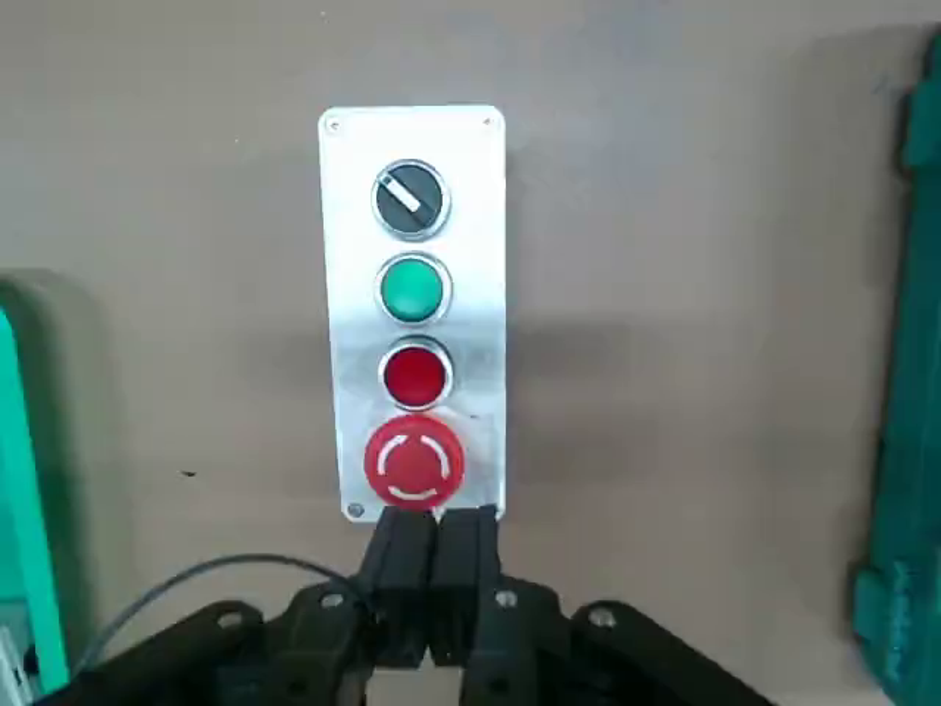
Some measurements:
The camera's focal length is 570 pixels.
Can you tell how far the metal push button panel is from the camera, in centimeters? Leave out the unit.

20.3

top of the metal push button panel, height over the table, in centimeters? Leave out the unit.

8.9

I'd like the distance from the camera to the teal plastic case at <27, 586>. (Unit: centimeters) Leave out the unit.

30.2

